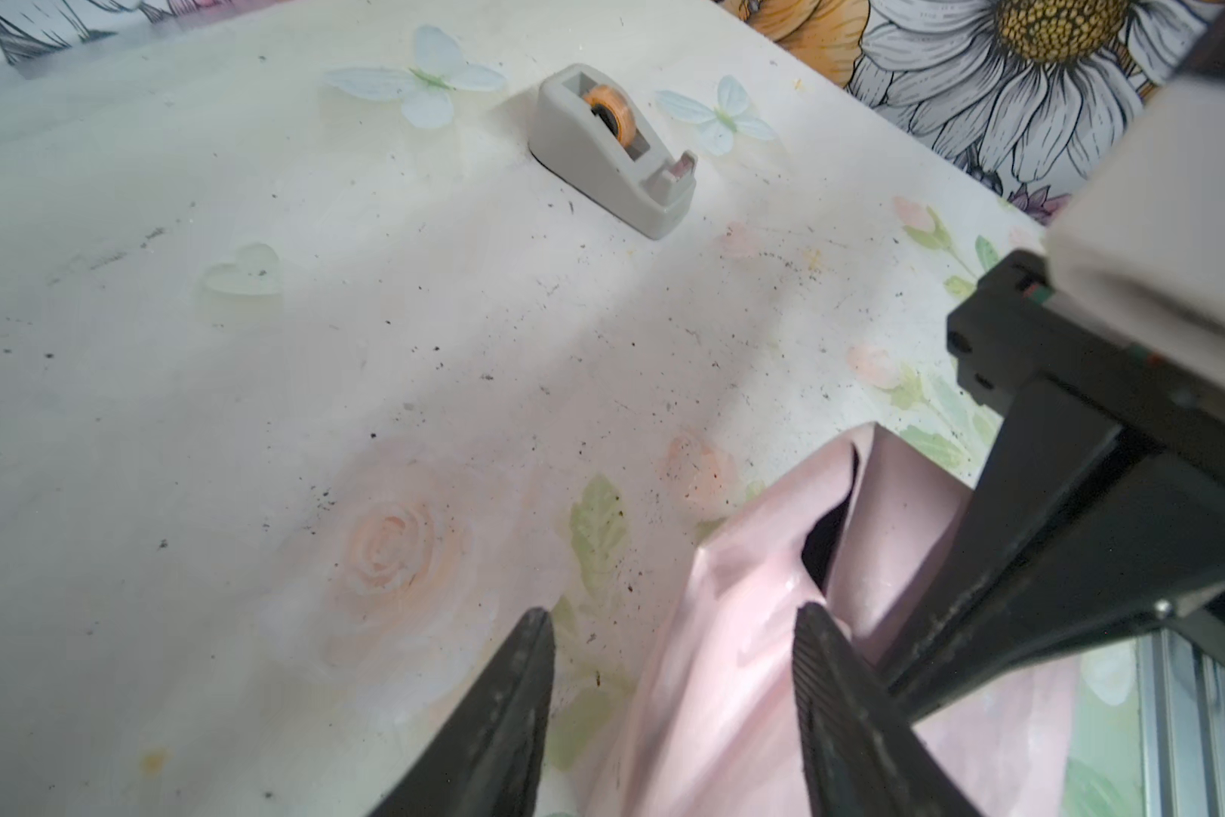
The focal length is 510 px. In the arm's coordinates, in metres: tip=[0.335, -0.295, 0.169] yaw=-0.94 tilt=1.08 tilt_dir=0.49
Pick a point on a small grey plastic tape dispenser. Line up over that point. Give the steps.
Small grey plastic tape dispenser: at (591, 139)
Where the gripper would land: (577, 685)
Error right in the image ≈ -0.025 m, ignoring height (the point only appears right of the landing spot because of the viewpoint)
Error up in the image ≈ 0.282 m
Image right, in the arm's axes = (cos(yaw), sin(yaw)) = (cos(-0.94), sin(-0.94)) = (0.590, -0.808)
Image up, in the arm's axes = (-sin(yaw), cos(yaw)) = (0.808, 0.590)
Move = error right × image right + error up × image up = -0.025 × (0.590, -0.808) + 0.282 × (0.808, 0.590) = (0.213, 0.187) m
Goal = tip + move = (0.335, -0.295) + (0.213, 0.187) = (0.548, -0.108) m
Distance to move = √(0.213² + 0.187²) = 0.283 m
Lined up before moving (within 0.02 m)? 0.283 ≥ 0.02, so no
